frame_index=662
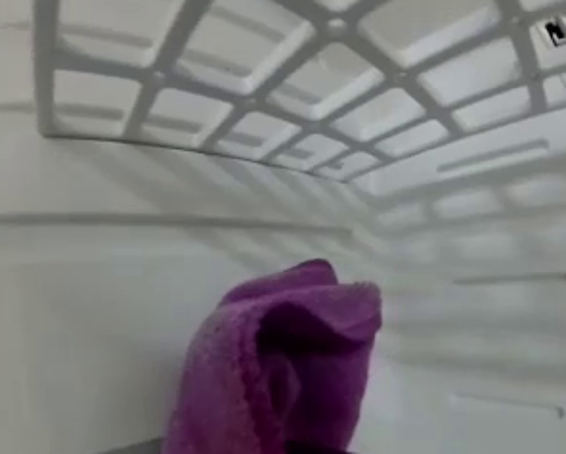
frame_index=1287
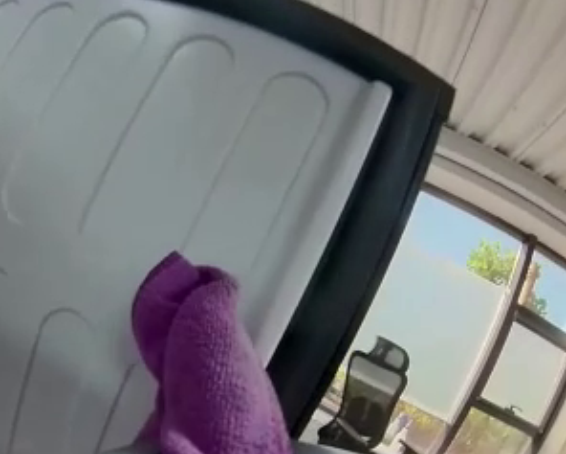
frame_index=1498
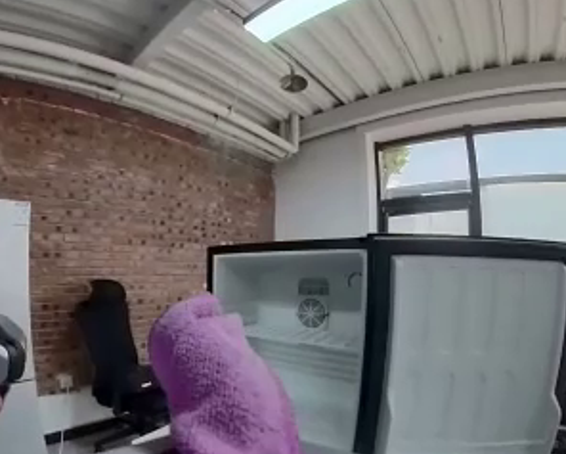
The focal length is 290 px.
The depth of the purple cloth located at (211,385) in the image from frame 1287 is 6 cm.
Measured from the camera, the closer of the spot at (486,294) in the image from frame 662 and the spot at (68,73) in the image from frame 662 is the spot at (68,73) in the image from frame 662.
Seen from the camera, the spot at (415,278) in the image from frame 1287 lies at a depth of 228 cm.
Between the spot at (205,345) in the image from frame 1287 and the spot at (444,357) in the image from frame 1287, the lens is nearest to the spot at (205,345) in the image from frame 1287.
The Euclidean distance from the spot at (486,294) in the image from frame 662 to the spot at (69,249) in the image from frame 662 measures 18 cm.
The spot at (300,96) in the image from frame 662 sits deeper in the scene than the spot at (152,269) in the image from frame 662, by 6 cm.
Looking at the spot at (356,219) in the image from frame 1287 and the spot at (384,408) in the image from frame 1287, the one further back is the spot at (384,408) in the image from frame 1287.
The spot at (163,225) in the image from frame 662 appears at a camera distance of 10 cm.
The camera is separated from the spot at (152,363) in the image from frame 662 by 8 cm.
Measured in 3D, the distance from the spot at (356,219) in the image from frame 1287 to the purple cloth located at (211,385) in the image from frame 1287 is 11 cm.
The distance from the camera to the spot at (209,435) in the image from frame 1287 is 5 cm.
